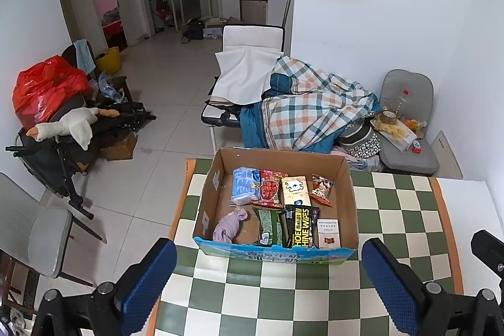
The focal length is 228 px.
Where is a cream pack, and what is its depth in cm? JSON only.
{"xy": [296, 191], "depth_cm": 55.3}
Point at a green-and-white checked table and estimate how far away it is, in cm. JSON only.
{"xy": [266, 310], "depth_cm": 42.9}
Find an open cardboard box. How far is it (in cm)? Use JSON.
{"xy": [211, 197], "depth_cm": 53.3}
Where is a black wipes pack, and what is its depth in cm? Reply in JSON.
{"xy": [300, 226], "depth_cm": 50.5}
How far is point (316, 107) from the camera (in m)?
1.083
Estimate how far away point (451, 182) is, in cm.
64.2
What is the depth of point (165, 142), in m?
1.694
